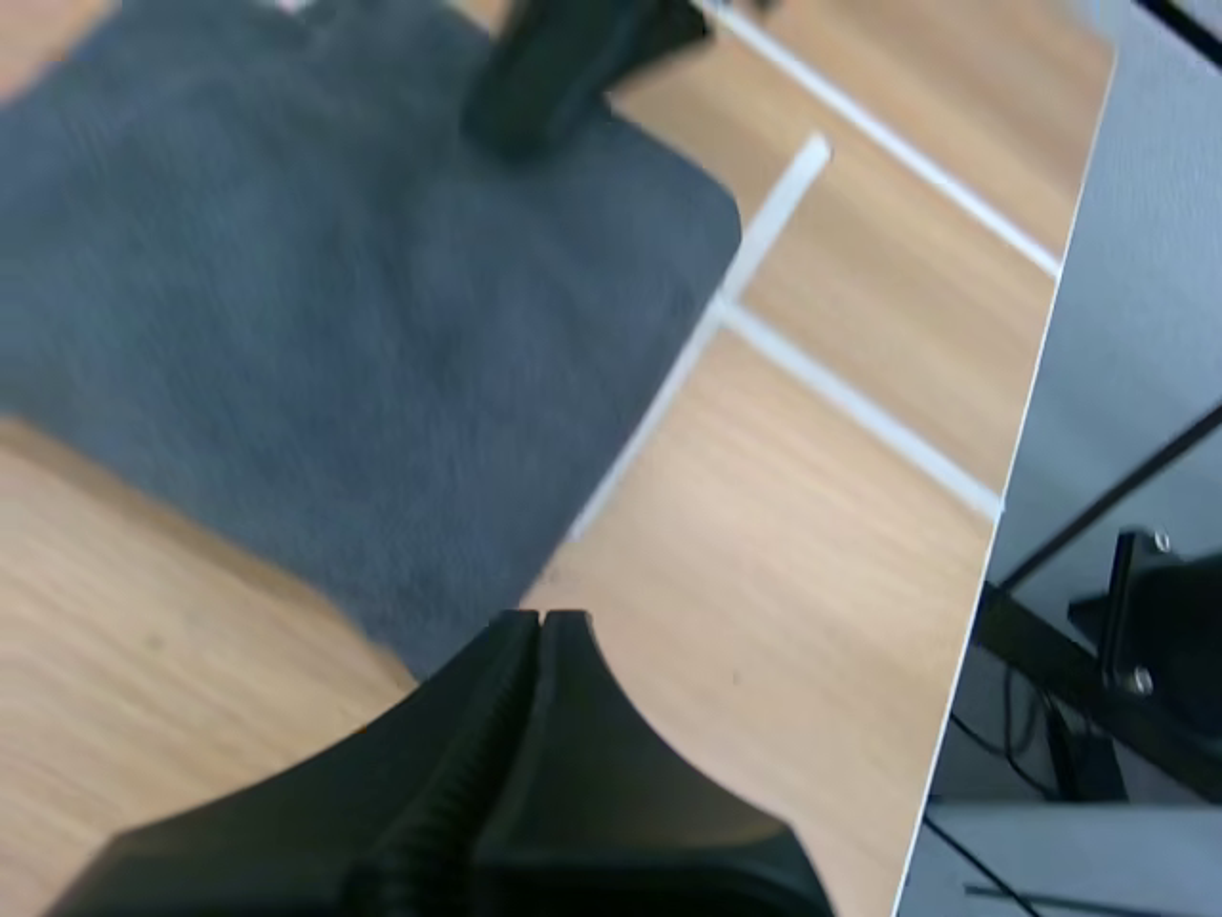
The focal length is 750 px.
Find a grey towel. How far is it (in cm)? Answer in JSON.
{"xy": [363, 342], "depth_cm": 21.1}
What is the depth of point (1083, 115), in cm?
47.1
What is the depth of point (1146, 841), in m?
0.605
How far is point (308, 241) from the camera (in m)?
0.214
